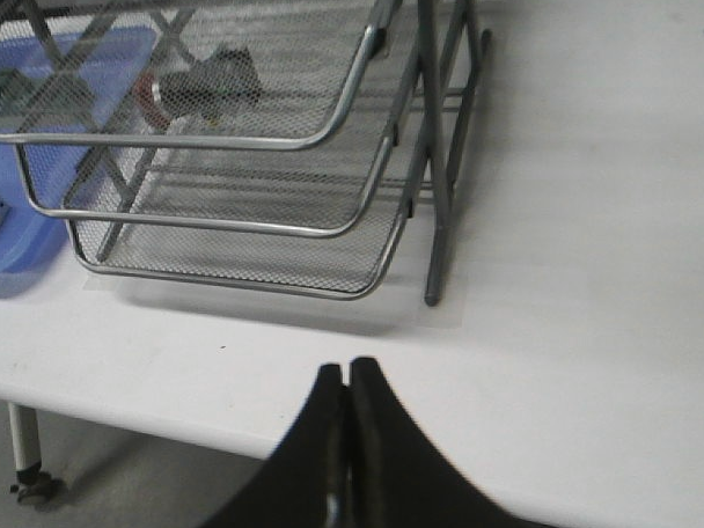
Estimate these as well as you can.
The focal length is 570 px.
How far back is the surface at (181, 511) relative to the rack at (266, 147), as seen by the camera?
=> 35 in
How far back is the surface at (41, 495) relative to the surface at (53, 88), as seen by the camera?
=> 35 in
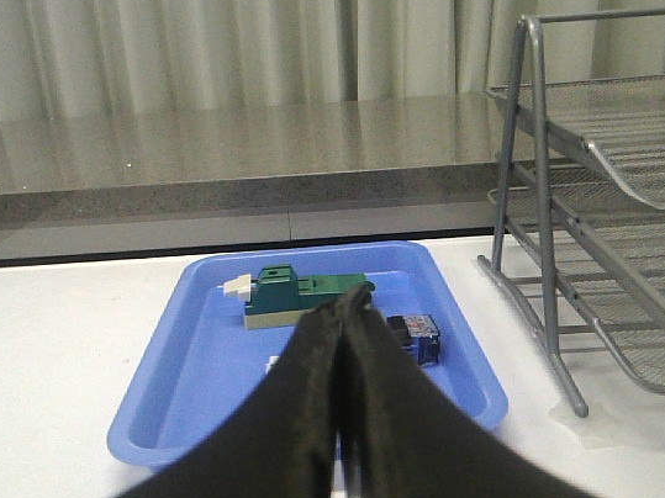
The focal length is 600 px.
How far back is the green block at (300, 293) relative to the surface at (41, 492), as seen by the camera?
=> 6 in
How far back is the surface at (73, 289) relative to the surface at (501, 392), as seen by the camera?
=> 11 in
